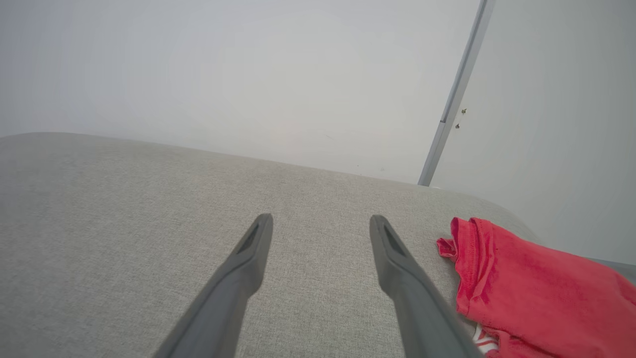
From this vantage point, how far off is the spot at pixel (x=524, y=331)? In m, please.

Approx. 0.192 m.

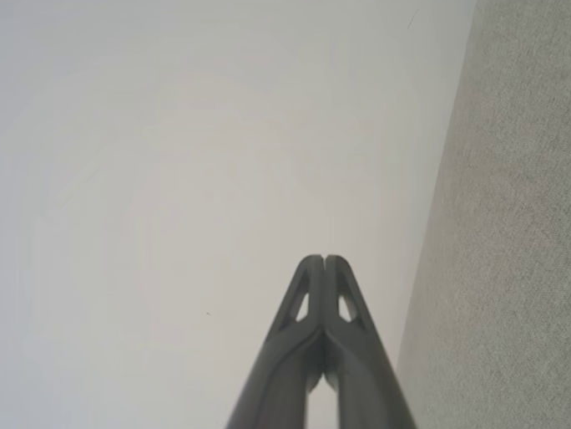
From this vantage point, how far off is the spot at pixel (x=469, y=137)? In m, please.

Approx. 0.306 m.

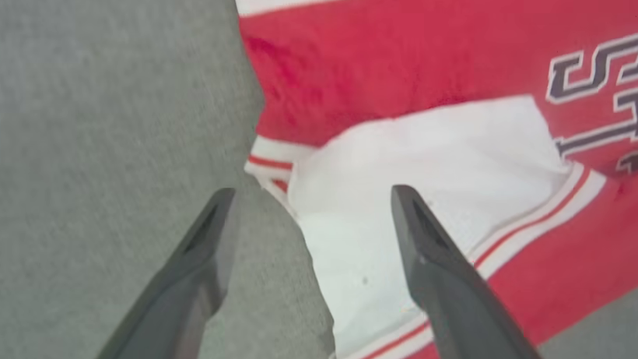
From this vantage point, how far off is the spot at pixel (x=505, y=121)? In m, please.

Approx. 0.184 m.

